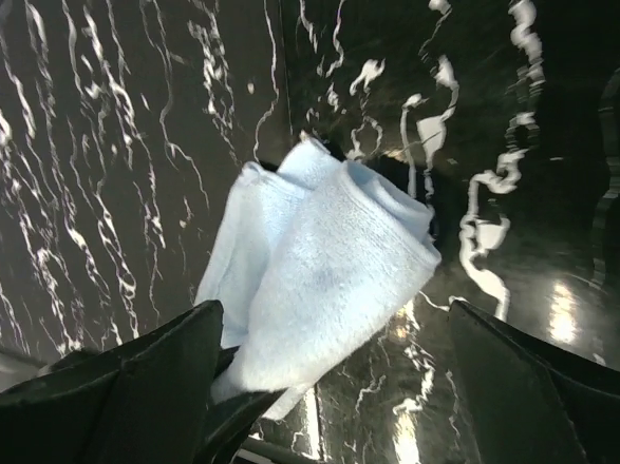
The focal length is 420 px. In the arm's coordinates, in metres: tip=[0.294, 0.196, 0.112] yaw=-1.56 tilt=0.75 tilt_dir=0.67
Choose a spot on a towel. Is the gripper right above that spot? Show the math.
Towel: pixel (354, 255)
Spot straight below the gripper: (397, 265)
Gap right in the image ≈ -0.022 m
Gap up in the image ≈ 0.002 m
Image right, in the arm's axes = (cos(yaw), sin(yaw)) = (cos(-1.56), sin(-1.56)) = (0.011, -1.000)
Image up, in the arm's axes = (-sin(yaw), cos(yaw)) = (1.000, 0.011)
Move = gap right * image right + gap up * image up = -0.022 * (0.011, -1.000) + 0.002 * (1.000, 0.011) = (0.002, 0.022) m
New position = tip + move = (0.294, 0.196) + (0.002, 0.022) = (0.296, 0.218) m
Distance to move = sqrt(0.002^2 + 0.022^2) = 0.022 m
Lined up (within 0.02 m)? 0.022 >= 0.02, so no
